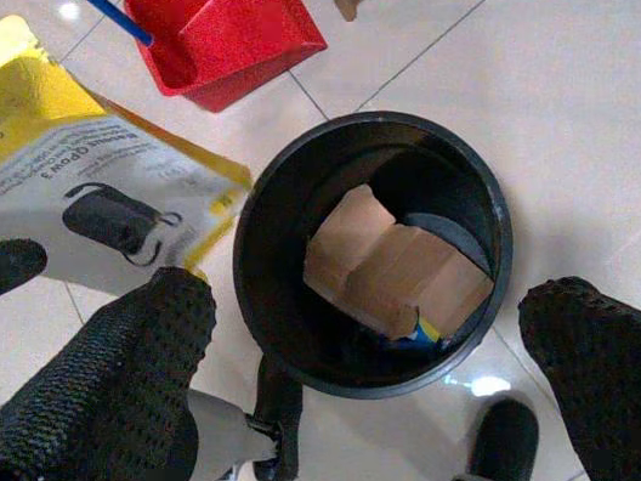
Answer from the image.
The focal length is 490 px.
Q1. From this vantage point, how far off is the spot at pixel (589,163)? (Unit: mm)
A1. 572 millimetres.

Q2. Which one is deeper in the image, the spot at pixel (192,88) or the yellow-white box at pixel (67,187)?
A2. The spot at pixel (192,88).

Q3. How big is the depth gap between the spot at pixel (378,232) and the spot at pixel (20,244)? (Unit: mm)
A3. 368 millimetres.

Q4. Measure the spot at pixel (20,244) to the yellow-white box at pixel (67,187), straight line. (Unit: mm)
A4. 35 millimetres.

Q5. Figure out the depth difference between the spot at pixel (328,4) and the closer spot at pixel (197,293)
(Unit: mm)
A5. 657 millimetres.

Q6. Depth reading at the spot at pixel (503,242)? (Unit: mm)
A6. 383 millimetres.

